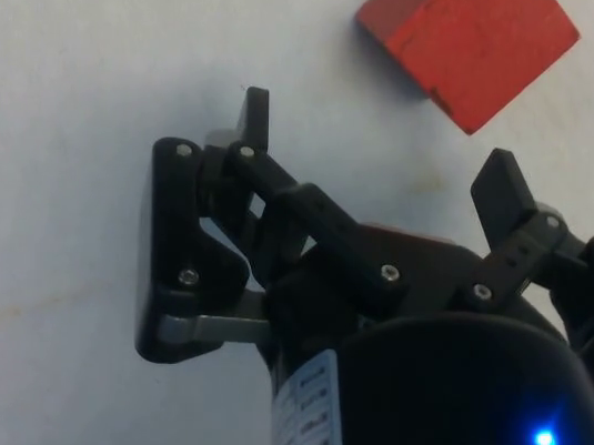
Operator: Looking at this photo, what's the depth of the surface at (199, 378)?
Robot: Approximately 334 mm
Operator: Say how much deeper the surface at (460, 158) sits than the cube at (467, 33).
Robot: Approximately 72 mm
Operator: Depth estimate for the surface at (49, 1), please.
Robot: Approximately 246 mm
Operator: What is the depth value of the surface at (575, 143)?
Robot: Approximately 300 mm
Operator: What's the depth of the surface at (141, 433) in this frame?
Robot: Approximately 345 mm
